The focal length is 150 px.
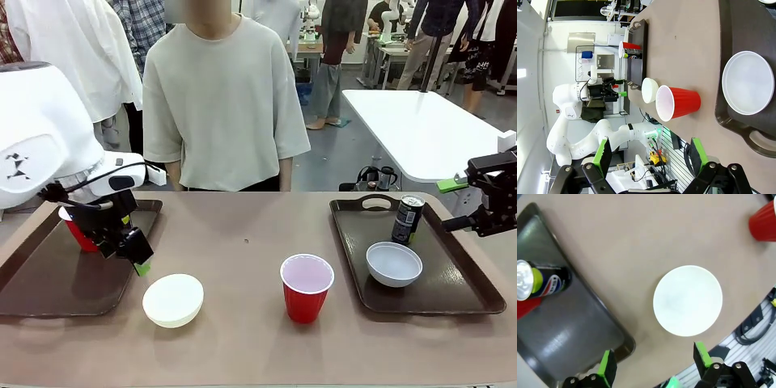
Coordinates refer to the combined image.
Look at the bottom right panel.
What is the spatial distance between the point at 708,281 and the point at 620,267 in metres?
0.150

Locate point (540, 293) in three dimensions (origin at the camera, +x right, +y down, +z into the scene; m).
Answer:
(-0.142, 0.000, 0.161)

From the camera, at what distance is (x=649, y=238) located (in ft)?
0.809

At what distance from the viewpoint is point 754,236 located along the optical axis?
246mm

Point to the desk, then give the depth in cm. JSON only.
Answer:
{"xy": [638, 238], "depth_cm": 24.6}

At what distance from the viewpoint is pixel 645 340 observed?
0.275 metres

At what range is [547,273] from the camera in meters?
0.165

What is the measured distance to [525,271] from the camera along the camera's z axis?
13.4 centimetres

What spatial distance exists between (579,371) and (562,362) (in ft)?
0.151

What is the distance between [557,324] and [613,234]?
0.693 feet

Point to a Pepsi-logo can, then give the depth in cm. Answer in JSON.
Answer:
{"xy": [547, 279], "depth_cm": 16.5}

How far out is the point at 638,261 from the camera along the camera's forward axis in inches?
9.93

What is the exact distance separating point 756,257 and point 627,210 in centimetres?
29.0

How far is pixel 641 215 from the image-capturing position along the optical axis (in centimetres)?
24.0

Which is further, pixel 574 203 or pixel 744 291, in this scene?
pixel 744 291

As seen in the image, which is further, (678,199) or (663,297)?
(678,199)

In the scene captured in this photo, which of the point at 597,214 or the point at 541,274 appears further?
the point at 597,214

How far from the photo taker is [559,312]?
0.258 meters

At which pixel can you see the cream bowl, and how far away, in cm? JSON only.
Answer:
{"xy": [687, 300], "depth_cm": 22.1}

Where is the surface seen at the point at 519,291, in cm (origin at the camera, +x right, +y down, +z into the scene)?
(-16.1, -0.2, 13.7)
